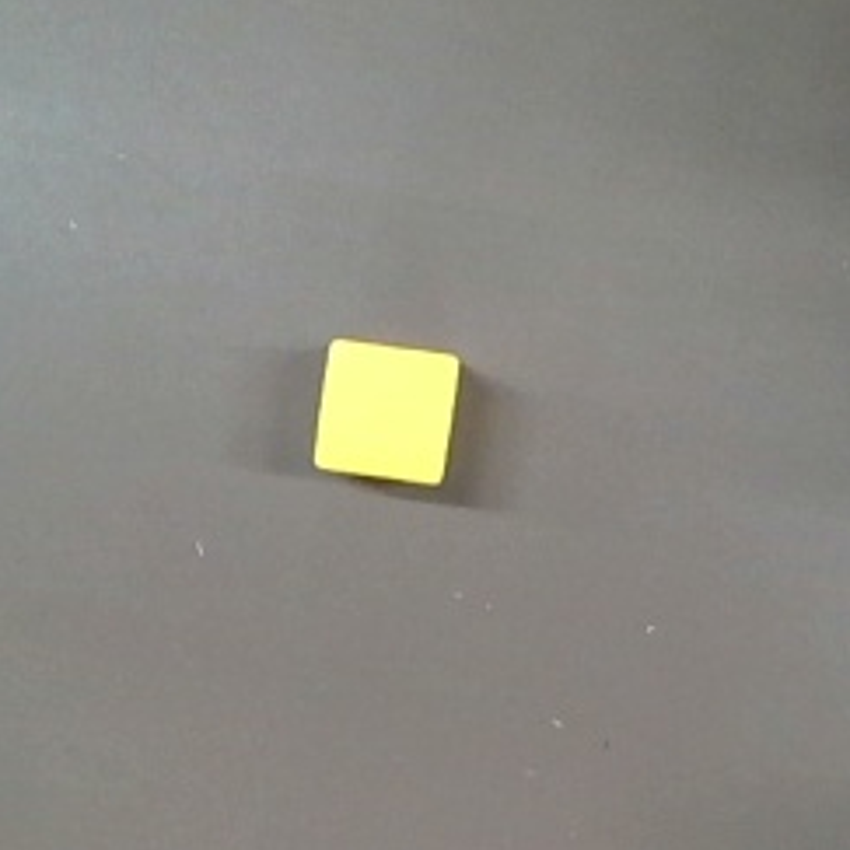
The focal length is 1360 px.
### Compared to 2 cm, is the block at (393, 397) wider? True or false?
true

